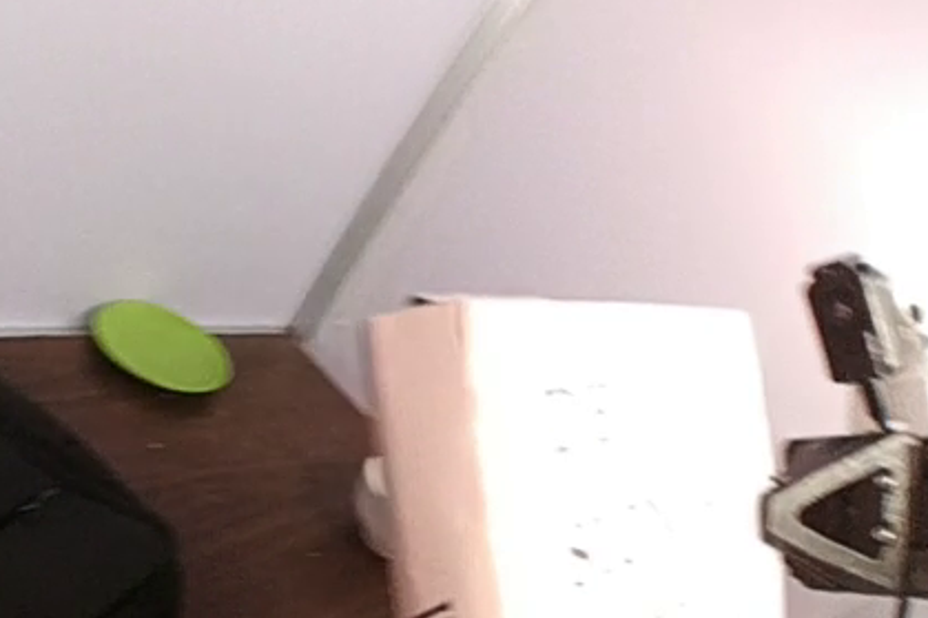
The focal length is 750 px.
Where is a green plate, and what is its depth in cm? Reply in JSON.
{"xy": [158, 344], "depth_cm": 76.6}
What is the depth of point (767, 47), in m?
0.666
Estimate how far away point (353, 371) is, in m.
1.008
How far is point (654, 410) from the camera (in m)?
0.196
